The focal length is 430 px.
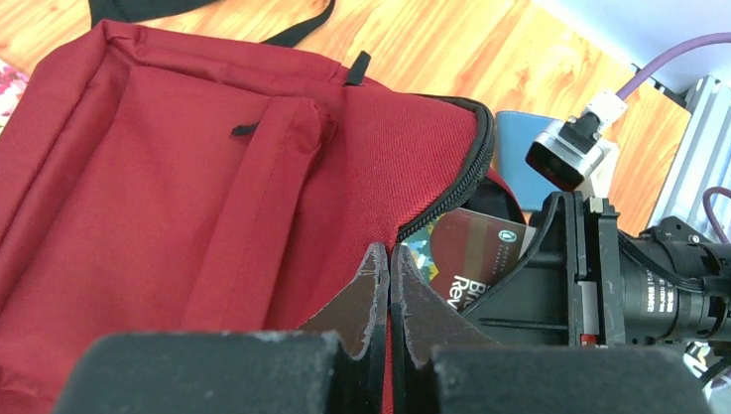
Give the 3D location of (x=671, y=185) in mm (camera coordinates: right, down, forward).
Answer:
(353, -25, 467)

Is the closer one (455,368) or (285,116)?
(455,368)

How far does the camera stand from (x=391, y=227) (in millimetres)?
146

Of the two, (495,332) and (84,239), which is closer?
(495,332)

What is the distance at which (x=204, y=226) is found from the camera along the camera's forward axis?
0.35m

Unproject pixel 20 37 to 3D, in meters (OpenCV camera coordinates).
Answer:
(-0.306, -0.151, 0.397)

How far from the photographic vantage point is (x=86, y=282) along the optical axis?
1.068 feet

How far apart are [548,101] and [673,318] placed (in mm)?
308

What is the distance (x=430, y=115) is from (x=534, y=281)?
12.4 centimetres

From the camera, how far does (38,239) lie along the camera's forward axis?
1.071 feet

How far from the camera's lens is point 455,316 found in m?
0.09

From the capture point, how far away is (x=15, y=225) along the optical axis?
1.035 ft

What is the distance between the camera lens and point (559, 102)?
469mm

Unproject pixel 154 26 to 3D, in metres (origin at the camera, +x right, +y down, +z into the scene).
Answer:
(-0.201, -0.173, 0.418)

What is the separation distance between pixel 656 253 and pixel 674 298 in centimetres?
2.6

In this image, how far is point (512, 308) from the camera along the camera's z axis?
0.780ft

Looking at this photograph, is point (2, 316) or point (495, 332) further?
point (2, 316)

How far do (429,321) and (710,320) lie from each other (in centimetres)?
22.4

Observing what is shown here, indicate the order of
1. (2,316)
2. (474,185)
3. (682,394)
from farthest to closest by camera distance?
(2,316) > (474,185) > (682,394)

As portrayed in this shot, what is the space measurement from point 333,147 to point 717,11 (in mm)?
455

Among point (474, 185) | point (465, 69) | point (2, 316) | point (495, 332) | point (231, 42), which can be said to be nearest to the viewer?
point (474, 185)

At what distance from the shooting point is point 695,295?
21.7 cm

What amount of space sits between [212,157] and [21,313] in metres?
0.17
